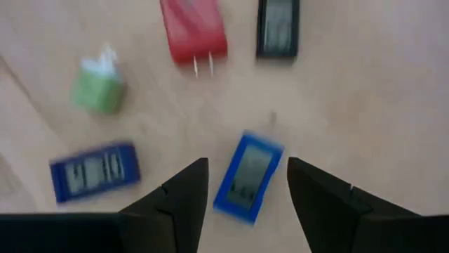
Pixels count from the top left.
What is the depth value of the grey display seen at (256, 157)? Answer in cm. approx. 17.8cm
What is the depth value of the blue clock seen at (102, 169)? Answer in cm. approx. 17.6cm
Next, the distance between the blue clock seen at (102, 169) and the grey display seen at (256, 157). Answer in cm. approx. 12.1cm
